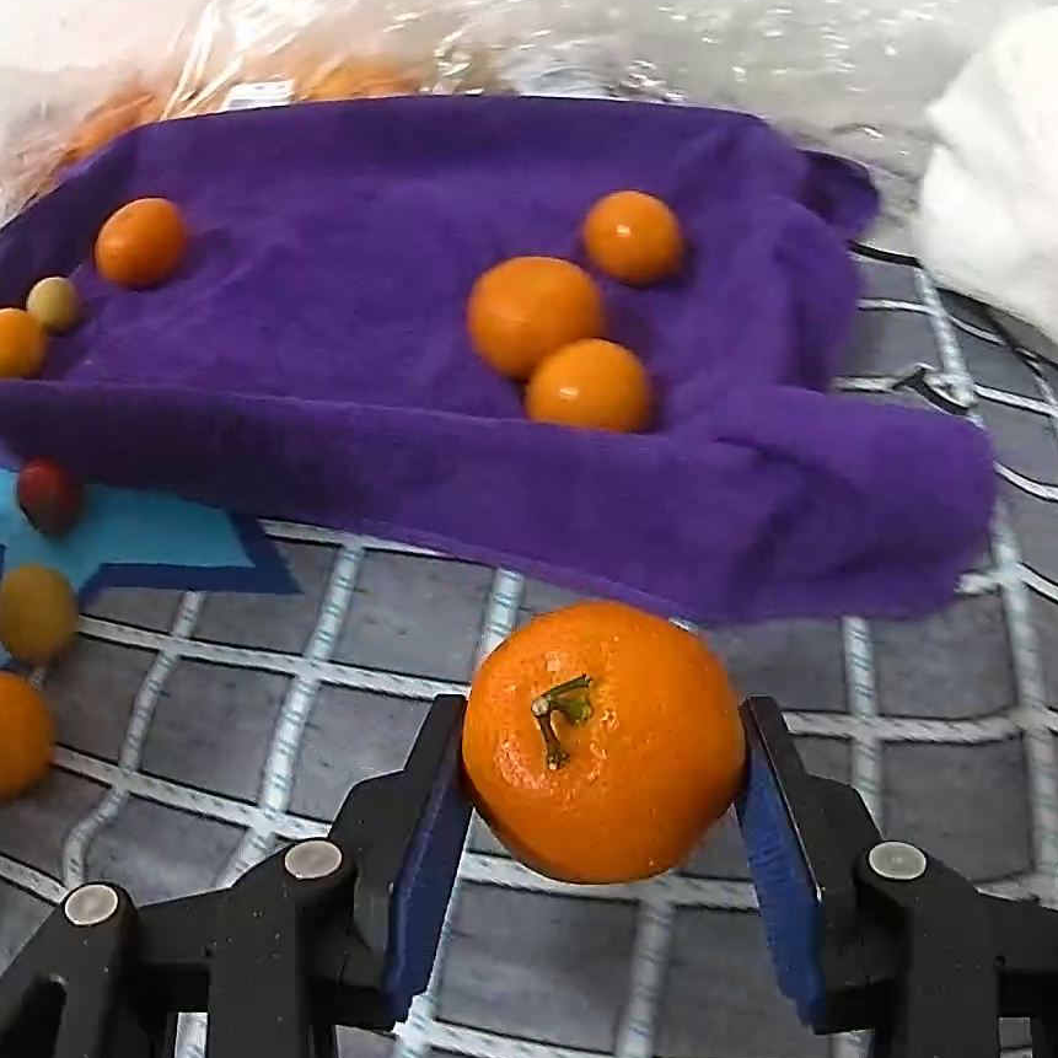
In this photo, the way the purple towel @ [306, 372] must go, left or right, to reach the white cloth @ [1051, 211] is right.
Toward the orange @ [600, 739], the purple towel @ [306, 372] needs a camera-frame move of 0.096 metres to the right, 0.077 metres down and 0.133 metres back.
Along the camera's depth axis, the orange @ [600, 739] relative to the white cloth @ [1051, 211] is closer.
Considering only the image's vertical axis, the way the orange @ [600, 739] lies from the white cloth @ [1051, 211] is down.
